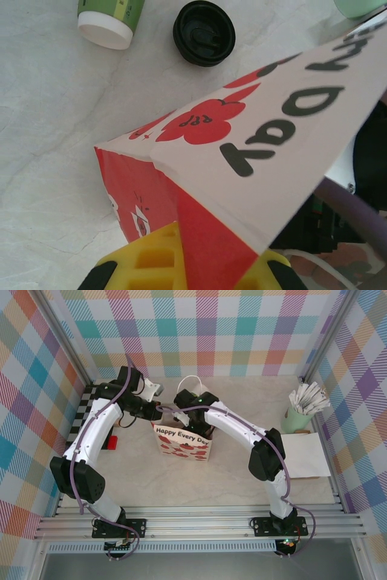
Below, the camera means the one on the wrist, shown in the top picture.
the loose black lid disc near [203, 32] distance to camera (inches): 13.6
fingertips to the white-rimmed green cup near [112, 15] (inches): 10.1
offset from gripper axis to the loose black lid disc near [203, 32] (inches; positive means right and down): [0.8, -2.8]
